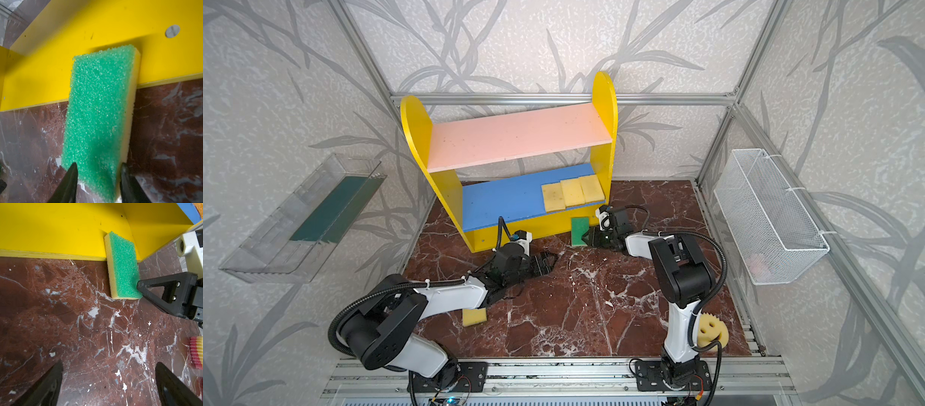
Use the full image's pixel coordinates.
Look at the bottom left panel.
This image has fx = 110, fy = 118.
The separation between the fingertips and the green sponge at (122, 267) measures 166 mm.
